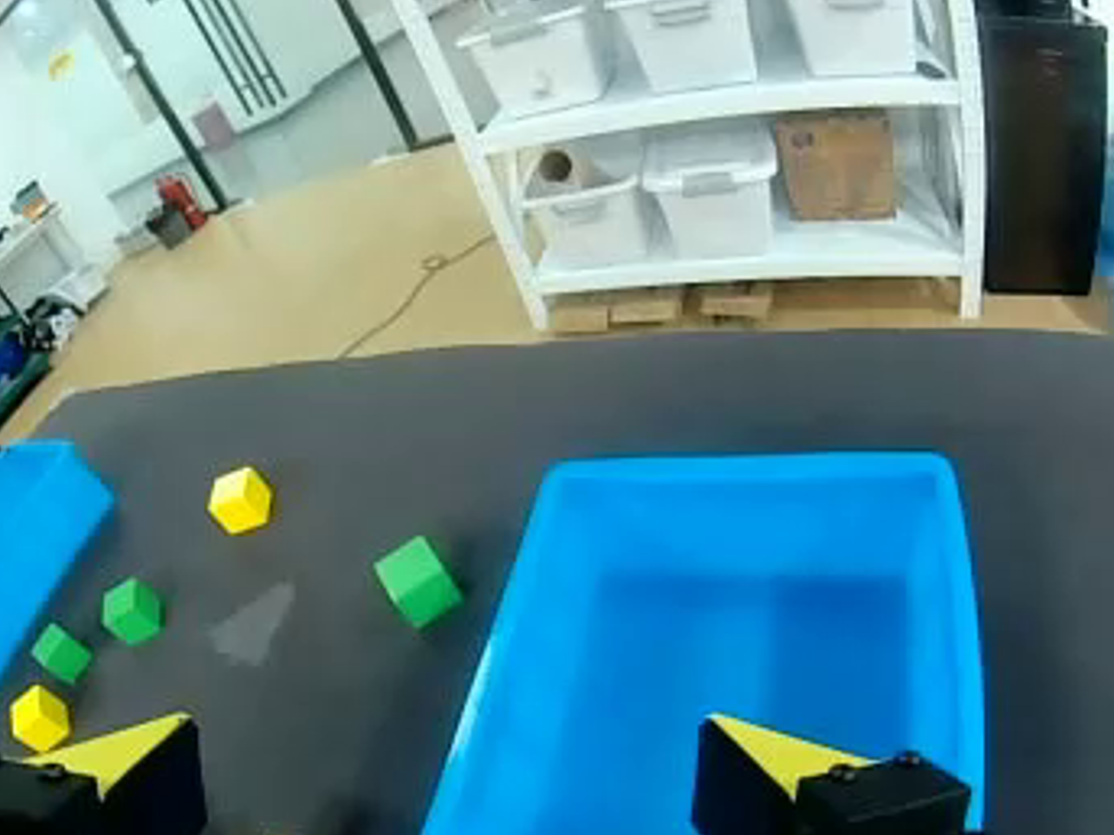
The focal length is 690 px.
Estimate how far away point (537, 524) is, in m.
0.277
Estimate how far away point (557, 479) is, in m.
0.287
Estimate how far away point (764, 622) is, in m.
0.275
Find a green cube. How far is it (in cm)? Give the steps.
Location: (410, 573)
Endpoints: (396, 550), (439, 615)
Size in pixels = √((439 − 396)² + (615 − 550)²) = 78 px
Actual size ≈ 4.0 cm
Distance = focal length × actual size ÷ size in pixels = 690 × 4.0 ÷ 78 = 35.4 cm
